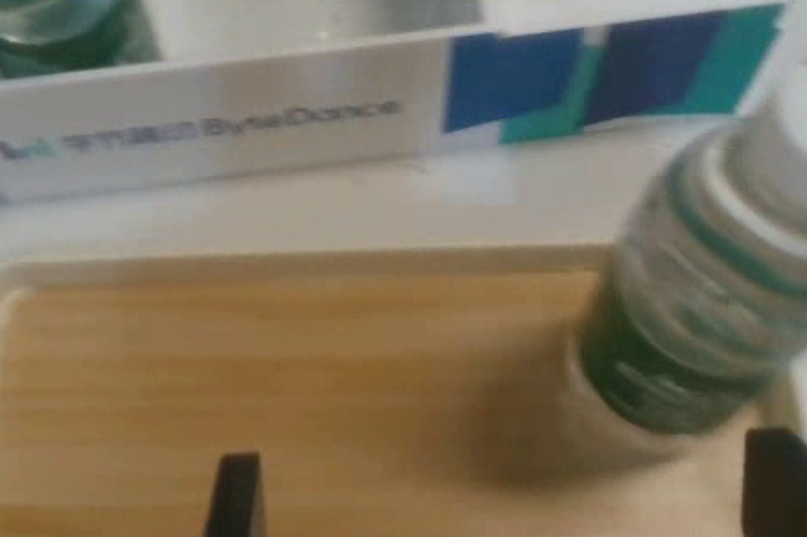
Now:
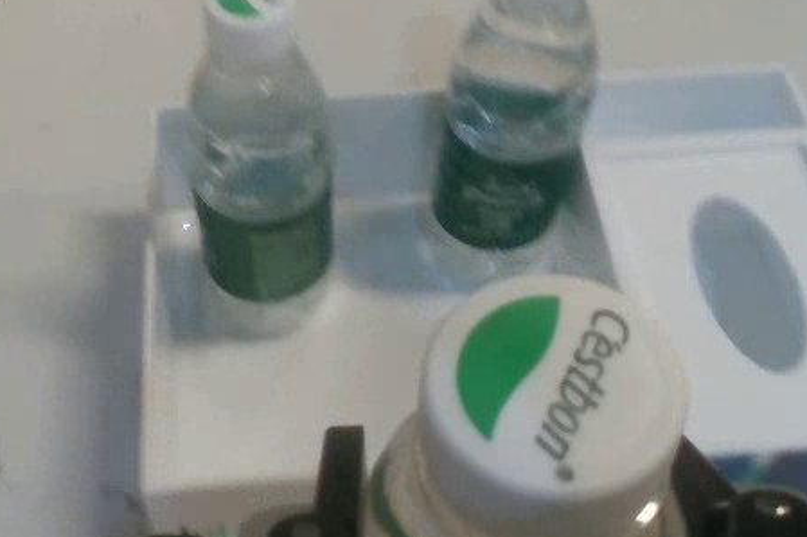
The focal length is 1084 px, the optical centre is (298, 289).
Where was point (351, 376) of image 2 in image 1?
[199, 3]
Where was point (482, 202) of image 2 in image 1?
out of view
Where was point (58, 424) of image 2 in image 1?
out of view
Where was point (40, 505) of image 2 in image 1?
out of view
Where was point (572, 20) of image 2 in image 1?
out of view
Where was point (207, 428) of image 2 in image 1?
hidden
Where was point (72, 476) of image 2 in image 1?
out of view
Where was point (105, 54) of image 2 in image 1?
out of view
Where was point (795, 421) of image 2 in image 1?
out of view
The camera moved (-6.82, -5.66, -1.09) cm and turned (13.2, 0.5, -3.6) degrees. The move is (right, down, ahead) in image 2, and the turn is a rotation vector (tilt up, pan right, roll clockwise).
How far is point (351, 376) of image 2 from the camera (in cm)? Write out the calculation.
In image 1: (199, 3)
Lens distortion: small
Corrected for the turn = (199, 3) rotated by (-13.2, -0.5, 3.6) degrees = (203, 253)
Disparity in x = 203 - 351 = -148 px
Pixels from centre = 203 - 298 = -95 px
Depth = (focal length · move right - pixels from centre · move ahead) / disparity = (1084 · (-6.82) - (-95) · (-1.09)) / (-148) = (-7392.88 - 103.55) / (-148) = -7496.43 / (-148) = 50.7 cm
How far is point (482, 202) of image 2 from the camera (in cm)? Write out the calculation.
In image 1: out of view, so can't triangulate
Estimated depth ≈ 47.8 cm
